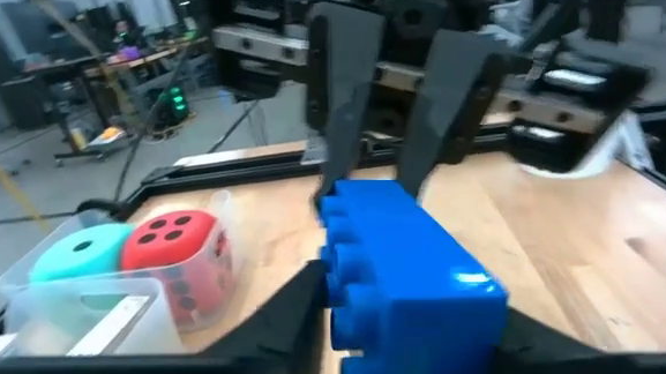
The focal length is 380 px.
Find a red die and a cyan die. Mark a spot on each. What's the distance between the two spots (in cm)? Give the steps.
Red die: at (178, 248), depth ≈ 32.9 cm
Cyan die: at (83, 249), depth ≈ 35.3 cm
Gap across the image ≈ 10.1 cm
Depth gap = 35.3 − 32.9 = 2.4 cm
Distance = √(gap across the image² + depth gap²) = √(10.1² + 2.4²) = 10.4 cm
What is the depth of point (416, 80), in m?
0.160
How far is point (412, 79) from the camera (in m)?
0.160
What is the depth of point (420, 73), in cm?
16.0
